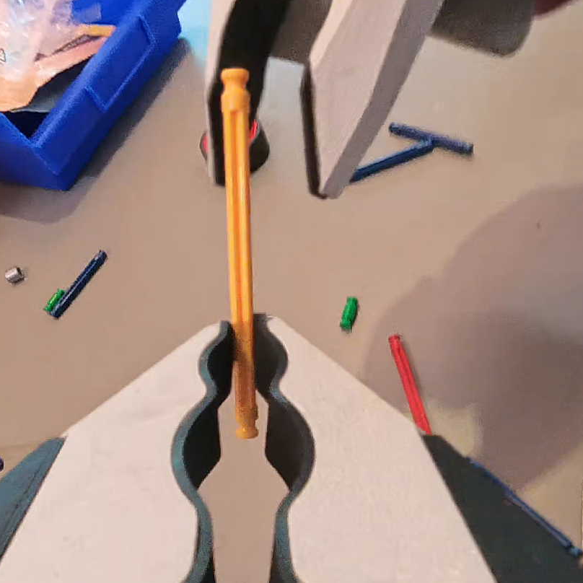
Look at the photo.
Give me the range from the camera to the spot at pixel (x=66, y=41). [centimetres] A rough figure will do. Estimated at 52 cm.
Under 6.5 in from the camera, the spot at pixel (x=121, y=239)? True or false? false
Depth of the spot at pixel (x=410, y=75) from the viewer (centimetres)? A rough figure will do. 41 cm from the camera.
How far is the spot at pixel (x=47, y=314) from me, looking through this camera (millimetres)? Looks like 375 mm.
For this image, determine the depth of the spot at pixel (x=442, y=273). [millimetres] Roughly 314 mm.
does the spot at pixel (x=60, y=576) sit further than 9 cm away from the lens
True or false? false
